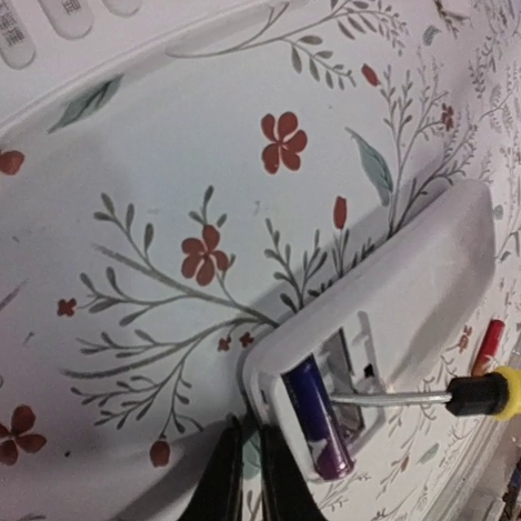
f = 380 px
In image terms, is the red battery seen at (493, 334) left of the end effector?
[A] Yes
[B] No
B
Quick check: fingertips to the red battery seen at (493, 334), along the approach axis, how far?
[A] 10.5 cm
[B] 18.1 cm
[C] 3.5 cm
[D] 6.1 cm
A
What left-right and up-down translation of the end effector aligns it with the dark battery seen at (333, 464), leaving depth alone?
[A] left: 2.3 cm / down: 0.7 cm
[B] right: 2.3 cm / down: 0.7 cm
B
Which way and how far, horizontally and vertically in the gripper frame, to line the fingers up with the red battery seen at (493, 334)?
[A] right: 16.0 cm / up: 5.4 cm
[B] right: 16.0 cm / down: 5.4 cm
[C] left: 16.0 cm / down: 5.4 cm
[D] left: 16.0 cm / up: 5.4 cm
B
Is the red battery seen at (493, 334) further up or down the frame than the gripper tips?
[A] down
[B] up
B
